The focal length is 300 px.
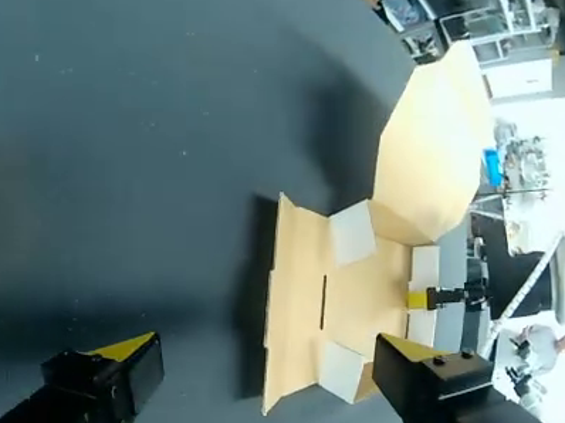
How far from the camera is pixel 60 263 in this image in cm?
10.5

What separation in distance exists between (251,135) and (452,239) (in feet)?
1.805

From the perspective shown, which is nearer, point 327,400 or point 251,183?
point 251,183

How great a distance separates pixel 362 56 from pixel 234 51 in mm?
225

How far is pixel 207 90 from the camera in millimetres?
173

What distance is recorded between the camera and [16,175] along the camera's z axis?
93mm

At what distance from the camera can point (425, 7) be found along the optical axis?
213.3 centimetres

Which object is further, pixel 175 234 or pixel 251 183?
pixel 251 183

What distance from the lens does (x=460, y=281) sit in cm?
63.3

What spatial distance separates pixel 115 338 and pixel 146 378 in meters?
0.046

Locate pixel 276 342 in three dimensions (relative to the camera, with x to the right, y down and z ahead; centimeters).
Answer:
(-0.4, 8.5, 18.1)

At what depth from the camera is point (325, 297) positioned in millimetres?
233

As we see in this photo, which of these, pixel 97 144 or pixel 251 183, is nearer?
pixel 97 144

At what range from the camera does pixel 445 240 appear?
518 mm

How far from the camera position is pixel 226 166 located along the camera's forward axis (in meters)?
0.178

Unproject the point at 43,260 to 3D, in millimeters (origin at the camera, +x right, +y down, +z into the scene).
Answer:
(-105, 19, 100)

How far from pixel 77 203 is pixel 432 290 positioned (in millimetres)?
362
